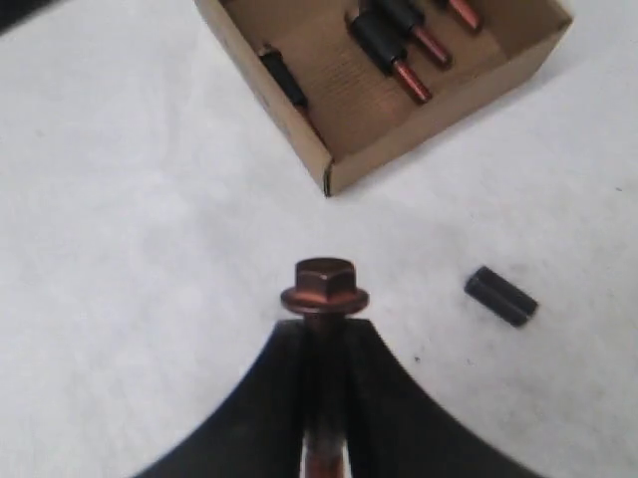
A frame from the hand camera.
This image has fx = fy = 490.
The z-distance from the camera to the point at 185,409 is 257 millimeters.
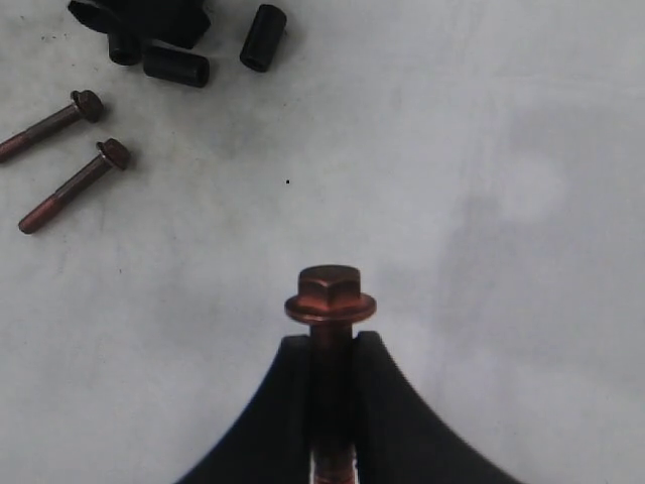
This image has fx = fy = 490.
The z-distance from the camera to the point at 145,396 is 264 millimeters.
